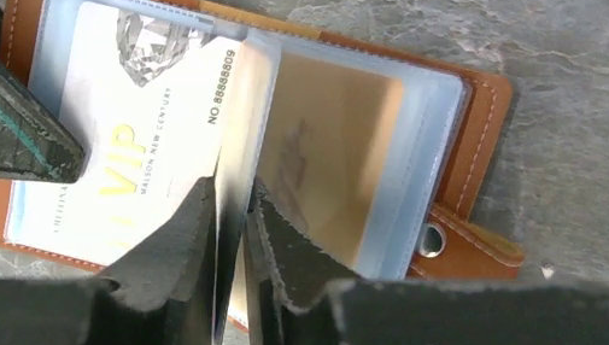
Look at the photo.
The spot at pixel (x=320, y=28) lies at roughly 7 inches from the camera.
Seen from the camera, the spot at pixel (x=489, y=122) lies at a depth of 6 inches.
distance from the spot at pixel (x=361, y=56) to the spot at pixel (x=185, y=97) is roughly 2 inches
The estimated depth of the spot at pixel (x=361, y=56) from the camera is 6 inches.
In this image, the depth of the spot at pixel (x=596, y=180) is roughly 6 inches.
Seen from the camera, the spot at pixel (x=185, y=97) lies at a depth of 6 inches.
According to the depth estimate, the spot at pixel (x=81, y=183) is 7 inches from the camera.
